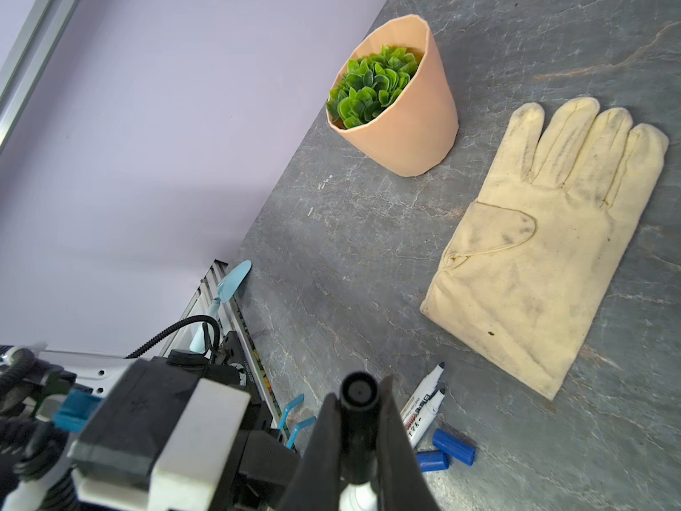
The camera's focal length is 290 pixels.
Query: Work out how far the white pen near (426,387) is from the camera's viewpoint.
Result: about 278 millimeters
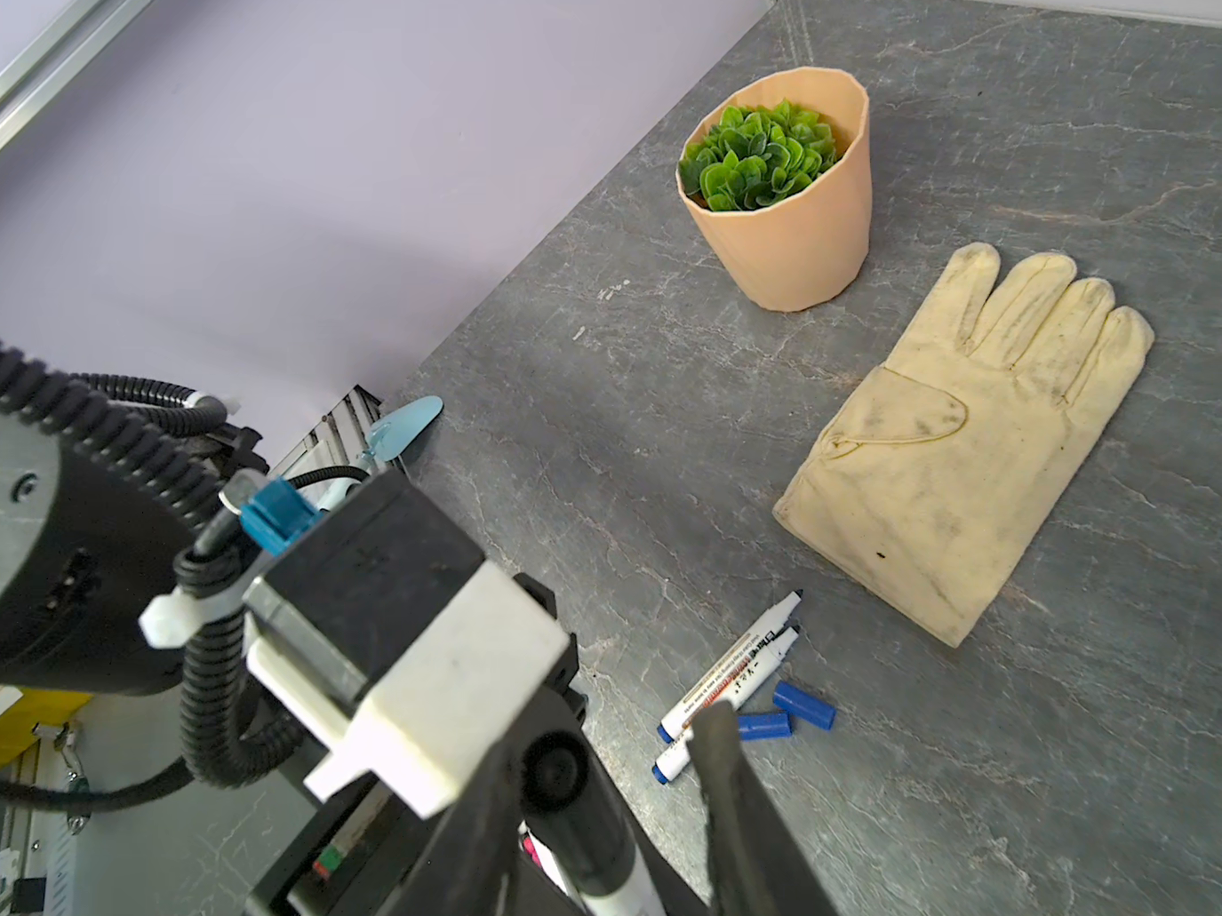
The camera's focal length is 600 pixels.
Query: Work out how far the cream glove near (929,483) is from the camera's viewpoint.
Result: about 380 millimeters
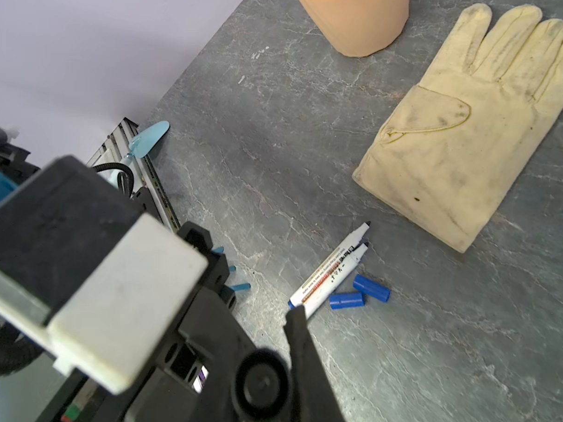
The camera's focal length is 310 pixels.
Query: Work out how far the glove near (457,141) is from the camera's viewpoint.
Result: about 326 millimeters
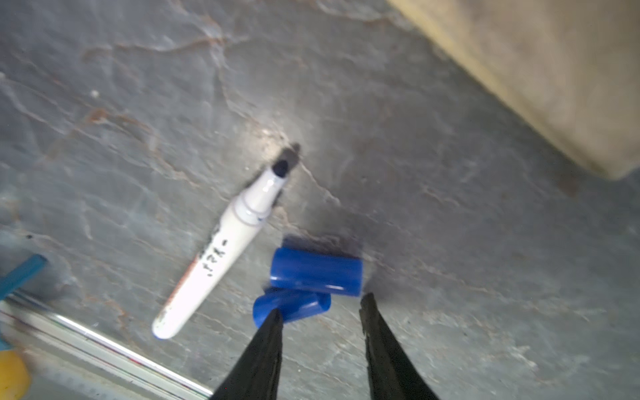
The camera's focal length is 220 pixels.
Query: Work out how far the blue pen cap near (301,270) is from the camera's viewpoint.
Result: about 85 millimeters
